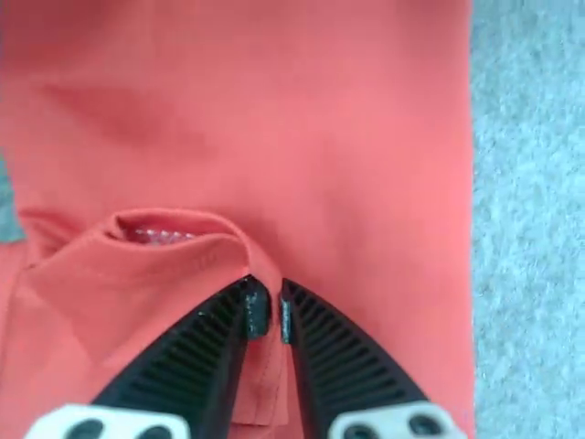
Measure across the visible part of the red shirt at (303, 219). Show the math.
True size ≈ 15.9 cm
Endpoints: (20, 219), (469, 219)
Size in the image = 469 - 20 = 449 px
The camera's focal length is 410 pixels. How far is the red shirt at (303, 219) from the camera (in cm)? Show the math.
Depth = focal length * true size / size in the image = 410 * 15.9 / 449 = 14.5 cm
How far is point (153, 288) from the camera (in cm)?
13.2
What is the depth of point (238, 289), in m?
0.12
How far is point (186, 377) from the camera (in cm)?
8.5
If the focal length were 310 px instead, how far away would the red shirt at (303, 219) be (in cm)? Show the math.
Depth = focal length * true size / size in the image = 310 * 15.9 / 449 = 11.0 cm
